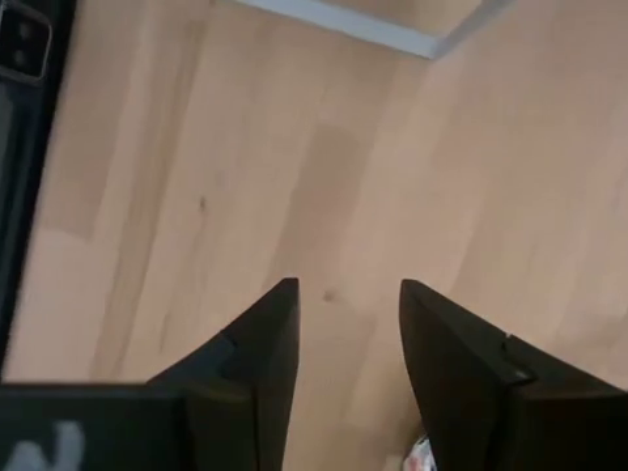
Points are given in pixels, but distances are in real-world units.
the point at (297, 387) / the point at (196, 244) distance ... 15 cm
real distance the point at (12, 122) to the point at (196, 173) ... 14 cm
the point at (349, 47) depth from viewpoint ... 31 cm
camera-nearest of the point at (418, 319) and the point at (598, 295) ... The point at (418, 319)
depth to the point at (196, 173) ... 33 cm
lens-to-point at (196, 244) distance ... 33 cm
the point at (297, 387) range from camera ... 35 cm
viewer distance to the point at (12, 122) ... 32 cm
